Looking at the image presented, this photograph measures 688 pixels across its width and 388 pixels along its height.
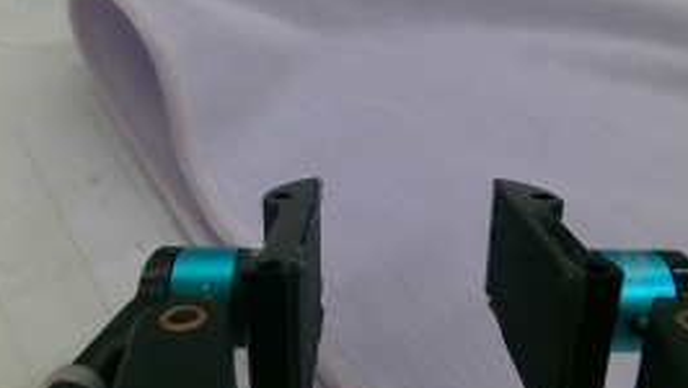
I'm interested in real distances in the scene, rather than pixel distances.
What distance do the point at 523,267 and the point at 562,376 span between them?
0.062ft

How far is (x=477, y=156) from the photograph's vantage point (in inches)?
7.40

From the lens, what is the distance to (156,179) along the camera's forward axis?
6.22 inches

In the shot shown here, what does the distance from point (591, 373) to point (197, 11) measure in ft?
0.48

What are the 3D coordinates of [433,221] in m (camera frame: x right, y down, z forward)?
(0.027, 0.008, 0.168)

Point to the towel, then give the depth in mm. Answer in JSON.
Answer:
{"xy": [603, 84], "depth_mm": 228}

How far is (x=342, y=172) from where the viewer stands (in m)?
0.17

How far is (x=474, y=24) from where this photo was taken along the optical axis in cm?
22.6

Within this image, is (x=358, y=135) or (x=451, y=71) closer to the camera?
(x=358, y=135)

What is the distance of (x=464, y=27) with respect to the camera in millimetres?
224

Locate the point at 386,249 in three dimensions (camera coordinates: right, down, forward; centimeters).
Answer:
(1.2, 1.6, 16.0)

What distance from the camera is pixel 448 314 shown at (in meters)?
0.15

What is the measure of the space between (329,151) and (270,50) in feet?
0.13

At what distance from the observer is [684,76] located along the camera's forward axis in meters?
0.24

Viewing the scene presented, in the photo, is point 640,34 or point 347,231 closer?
point 347,231

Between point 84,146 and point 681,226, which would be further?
point 681,226

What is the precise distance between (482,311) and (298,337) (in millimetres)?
92

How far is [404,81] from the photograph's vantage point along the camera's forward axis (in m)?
0.20
